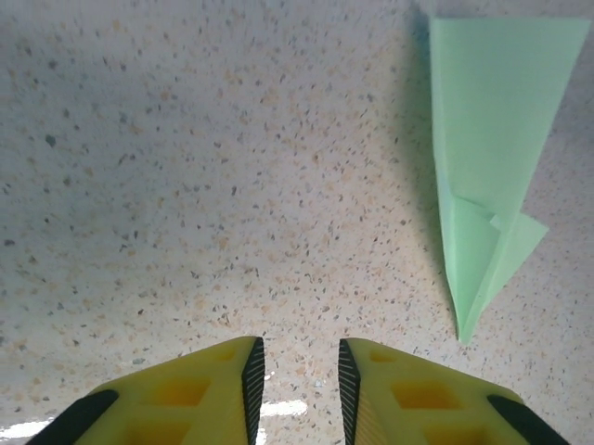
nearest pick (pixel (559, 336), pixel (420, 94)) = pixel (420, 94)
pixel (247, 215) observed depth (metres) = 0.17
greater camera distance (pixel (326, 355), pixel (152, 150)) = pixel (326, 355)
